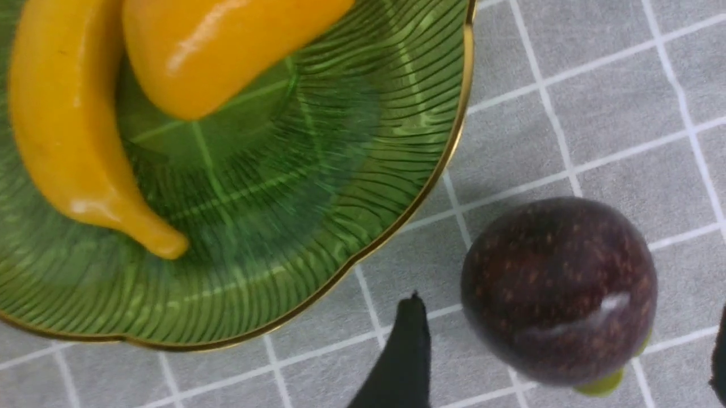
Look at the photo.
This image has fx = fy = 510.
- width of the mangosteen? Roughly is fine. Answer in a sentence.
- The estimated width of the mangosteen is 60 millimetres.
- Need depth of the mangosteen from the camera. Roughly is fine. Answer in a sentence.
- The mangosteen lies at roughly 155 millimetres from the camera.
